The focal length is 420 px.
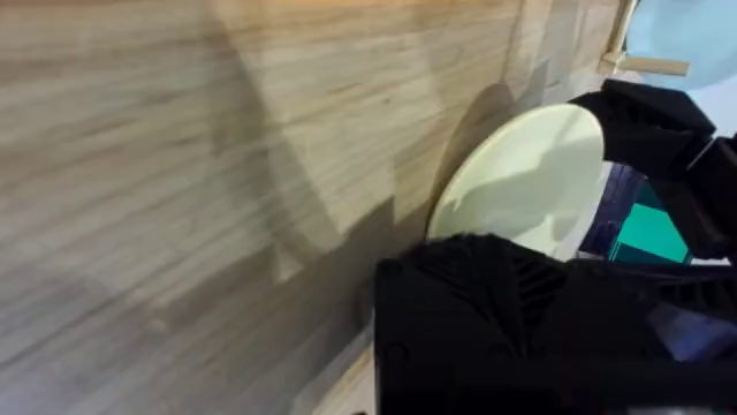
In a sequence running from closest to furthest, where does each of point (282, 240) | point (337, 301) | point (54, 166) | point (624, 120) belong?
1. point (54, 166)
2. point (282, 240)
3. point (337, 301)
4. point (624, 120)

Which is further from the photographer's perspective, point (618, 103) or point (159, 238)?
point (618, 103)

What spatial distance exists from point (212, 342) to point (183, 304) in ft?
0.053

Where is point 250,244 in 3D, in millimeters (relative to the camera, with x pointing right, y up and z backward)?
(-29, -8, -104)

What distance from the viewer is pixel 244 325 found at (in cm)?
11.3

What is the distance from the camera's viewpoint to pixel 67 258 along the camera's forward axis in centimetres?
7.1

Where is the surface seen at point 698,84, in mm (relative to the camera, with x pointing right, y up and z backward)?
(323, 123, -406)

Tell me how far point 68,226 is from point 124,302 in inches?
0.78

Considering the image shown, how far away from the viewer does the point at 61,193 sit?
6.7cm

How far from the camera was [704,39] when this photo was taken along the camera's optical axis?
0.391 metres

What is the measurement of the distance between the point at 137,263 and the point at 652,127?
0.846ft

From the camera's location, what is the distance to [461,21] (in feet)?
0.507

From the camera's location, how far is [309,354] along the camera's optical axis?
0.473ft

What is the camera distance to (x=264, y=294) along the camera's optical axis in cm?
11.5

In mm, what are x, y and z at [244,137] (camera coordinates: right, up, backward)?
(-27, 16, -92)

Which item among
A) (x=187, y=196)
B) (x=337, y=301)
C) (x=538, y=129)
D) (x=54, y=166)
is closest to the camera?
(x=54, y=166)

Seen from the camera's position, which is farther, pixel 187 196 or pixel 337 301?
pixel 337 301

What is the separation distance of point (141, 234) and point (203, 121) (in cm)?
2.5

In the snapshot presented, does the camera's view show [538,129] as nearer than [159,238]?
No

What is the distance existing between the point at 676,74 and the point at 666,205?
208 mm

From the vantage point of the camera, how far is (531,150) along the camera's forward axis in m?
0.194

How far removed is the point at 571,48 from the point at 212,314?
30.5 cm

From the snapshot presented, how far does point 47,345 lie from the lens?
2.86 inches
